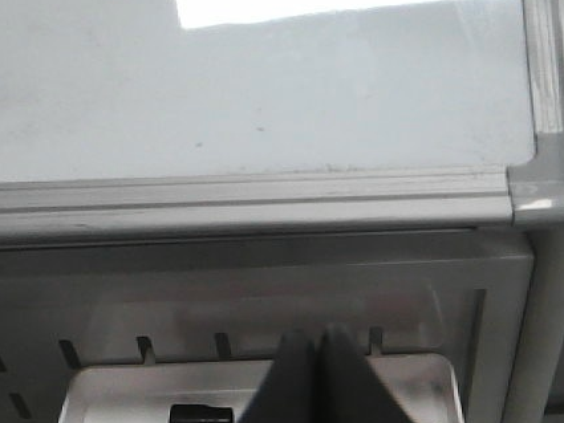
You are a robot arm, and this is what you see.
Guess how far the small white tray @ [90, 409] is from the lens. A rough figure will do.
35 cm
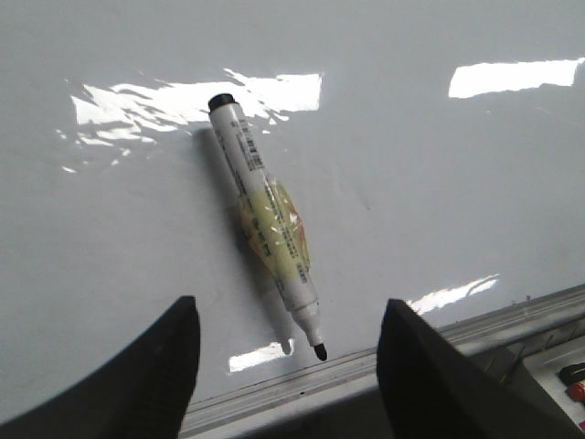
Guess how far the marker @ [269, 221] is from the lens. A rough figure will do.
20 cm
